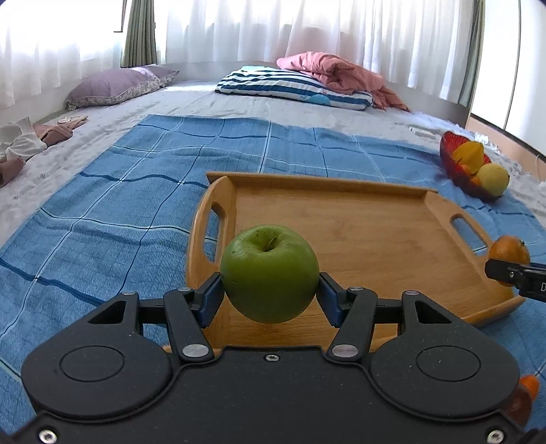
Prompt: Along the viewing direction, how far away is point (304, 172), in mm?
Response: 406

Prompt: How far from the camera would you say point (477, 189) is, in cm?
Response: 42.5

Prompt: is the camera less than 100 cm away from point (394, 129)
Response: Yes

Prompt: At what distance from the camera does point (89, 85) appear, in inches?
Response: 34.1

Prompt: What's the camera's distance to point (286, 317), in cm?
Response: 13.1

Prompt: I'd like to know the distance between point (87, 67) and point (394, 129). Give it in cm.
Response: 145.5

